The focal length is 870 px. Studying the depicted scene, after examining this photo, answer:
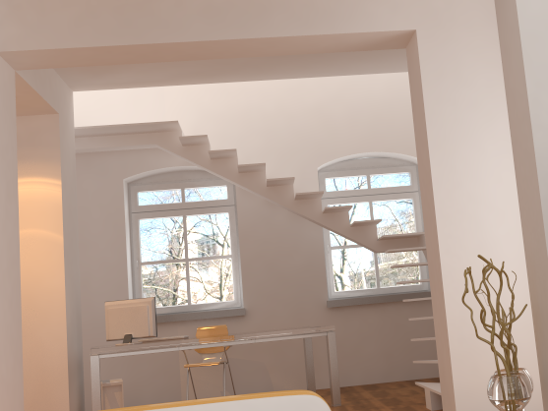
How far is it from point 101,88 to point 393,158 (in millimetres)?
3715

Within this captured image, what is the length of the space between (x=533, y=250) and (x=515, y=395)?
73 centimetres

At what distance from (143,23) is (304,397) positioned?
4.42 metres

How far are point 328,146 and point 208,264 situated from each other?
2912 mm

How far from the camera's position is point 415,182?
35.6 ft

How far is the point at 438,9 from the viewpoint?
6687 millimetres

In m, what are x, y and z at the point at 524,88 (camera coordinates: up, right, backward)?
(0.56, 1.22, -4.13)

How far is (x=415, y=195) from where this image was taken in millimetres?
10832

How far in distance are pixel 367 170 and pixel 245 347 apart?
262cm

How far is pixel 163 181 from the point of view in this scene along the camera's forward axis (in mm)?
10836

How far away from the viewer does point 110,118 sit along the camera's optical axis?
34.7ft

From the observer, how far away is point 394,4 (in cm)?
669

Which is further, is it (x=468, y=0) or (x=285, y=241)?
(x=285, y=241)

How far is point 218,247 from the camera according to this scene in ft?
41.0

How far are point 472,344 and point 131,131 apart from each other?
4.86m

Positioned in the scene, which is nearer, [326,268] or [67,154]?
[67,154]

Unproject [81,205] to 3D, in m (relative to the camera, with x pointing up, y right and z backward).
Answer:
(0.01, -2.23, -10.44)

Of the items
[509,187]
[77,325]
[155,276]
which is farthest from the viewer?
[155,276]

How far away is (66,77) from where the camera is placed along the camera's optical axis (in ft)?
28.9

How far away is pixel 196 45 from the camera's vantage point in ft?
22.1

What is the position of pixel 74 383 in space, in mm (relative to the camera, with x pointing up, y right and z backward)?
(-1680, -1872, -8552)

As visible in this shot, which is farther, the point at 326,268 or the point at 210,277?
the point at 210,277

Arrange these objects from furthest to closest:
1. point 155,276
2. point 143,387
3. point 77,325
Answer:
point 155,276 → point 143,387 → point 77,325
